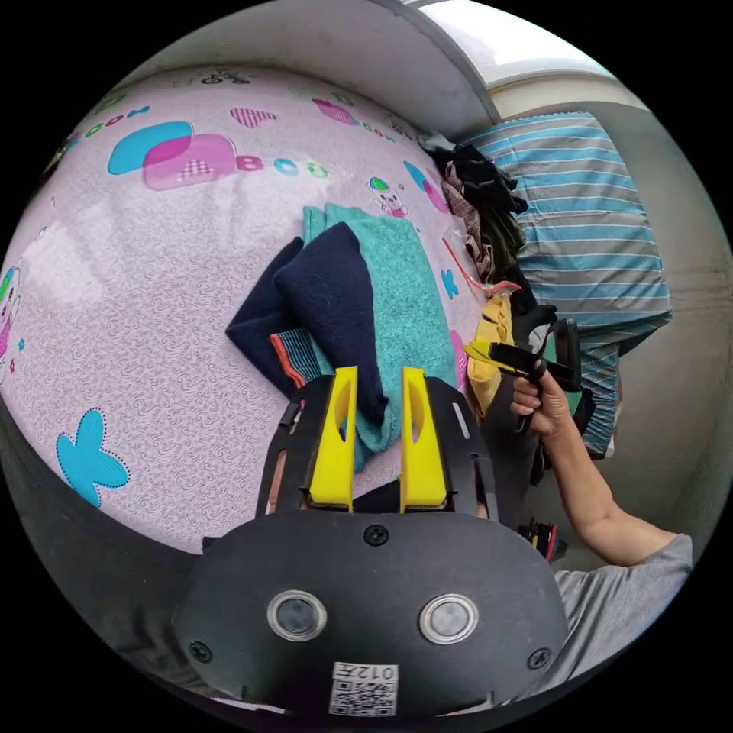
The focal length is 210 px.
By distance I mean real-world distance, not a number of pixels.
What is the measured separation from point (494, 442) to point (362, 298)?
45.8 centimetres

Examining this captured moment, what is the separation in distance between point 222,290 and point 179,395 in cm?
12.2

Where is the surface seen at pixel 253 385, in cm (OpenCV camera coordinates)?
(-12.5, 1.6, 21.6)

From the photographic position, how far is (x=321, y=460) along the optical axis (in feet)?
0.240

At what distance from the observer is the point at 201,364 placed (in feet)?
0.599

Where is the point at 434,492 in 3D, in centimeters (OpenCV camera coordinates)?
(2.2, 4.0, 6.3)

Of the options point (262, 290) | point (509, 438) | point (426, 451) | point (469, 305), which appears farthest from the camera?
point (469, 305)

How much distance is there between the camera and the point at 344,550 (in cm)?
4.3

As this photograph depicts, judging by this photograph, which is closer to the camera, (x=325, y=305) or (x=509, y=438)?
(x=325, y=305)

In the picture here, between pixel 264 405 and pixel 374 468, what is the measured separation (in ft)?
0.638

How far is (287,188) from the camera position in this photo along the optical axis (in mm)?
250

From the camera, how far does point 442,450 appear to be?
0.076 meters

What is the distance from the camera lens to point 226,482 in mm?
182

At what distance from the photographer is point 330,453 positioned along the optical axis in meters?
0.076

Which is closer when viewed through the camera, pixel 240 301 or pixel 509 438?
pixel 240 301

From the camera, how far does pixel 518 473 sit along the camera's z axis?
39.1 cm

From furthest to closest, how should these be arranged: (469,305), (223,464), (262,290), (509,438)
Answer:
(469,305), (509,438), (262,290), (223,464)

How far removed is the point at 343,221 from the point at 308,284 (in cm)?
13.0

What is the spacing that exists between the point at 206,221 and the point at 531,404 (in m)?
0.512

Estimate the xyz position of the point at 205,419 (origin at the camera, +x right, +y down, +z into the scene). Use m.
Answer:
(-0.166, 0.049, 0.179)

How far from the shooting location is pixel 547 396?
0.253 metres

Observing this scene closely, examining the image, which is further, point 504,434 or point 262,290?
point 504,434

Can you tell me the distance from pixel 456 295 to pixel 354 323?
463 millimetres
